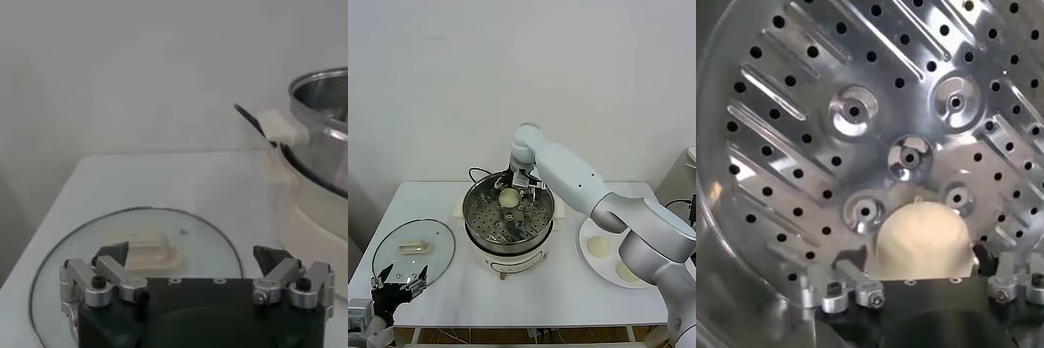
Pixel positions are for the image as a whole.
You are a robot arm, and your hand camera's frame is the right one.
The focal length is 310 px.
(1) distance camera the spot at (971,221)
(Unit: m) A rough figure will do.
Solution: Approximately 0.25 m.
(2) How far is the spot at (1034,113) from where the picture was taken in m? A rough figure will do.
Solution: Roughly 0.22 m.
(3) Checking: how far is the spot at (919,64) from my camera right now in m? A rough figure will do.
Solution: Depth: 0.21 m.
